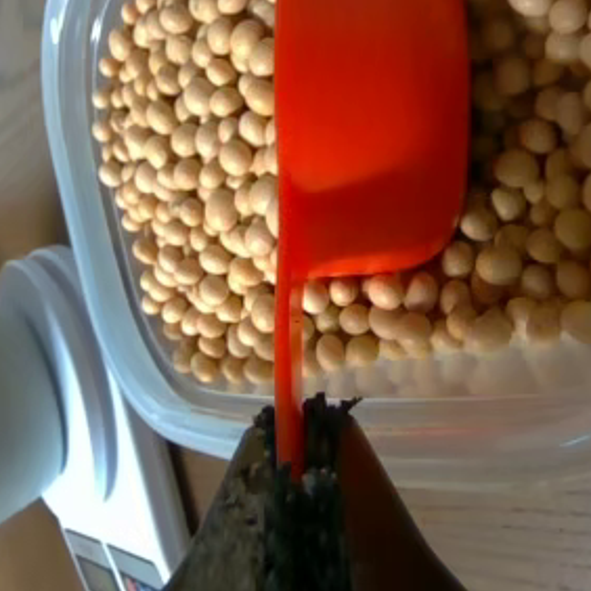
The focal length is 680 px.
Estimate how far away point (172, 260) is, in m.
0.161
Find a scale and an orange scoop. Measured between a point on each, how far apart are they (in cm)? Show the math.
Scale: pixel (112, 497), depth ≈ 33.8 cm
Orange scoop: pixel (371, 34), depth ≈ 10.4 cm
Gap in the image plane ≈ 19.1 cm
Depth gap = 33.8 - 10.4 = 23.4 cm
Total distance = √(gap in the image plane² + depth gap²) = √(19.1² + 23.4²) = 30.2 cm
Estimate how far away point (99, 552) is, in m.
0.376
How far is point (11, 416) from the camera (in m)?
0.306
